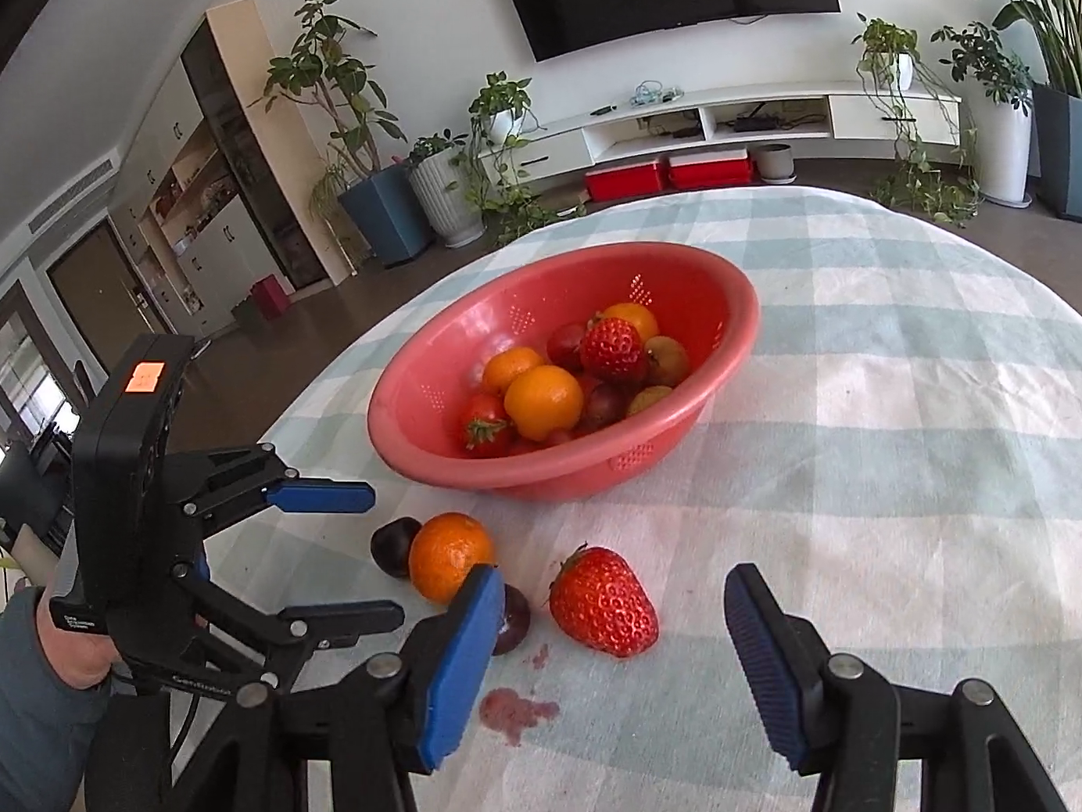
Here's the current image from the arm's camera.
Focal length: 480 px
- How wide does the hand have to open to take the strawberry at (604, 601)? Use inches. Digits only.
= 1.2
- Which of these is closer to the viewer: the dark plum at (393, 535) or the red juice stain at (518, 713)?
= red juice stain
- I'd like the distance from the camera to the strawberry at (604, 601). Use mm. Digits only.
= 152
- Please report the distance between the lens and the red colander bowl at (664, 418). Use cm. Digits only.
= 15.3
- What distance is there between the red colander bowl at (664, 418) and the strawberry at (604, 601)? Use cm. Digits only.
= 6.3
